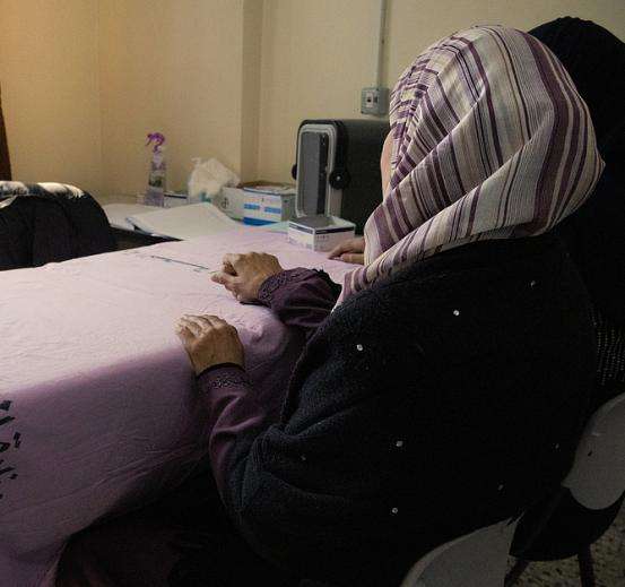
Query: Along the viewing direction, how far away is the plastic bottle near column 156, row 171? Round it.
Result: around 302 cm
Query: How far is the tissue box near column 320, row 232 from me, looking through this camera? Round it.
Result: around 197 cm
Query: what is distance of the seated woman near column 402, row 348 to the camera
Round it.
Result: around 106 cm
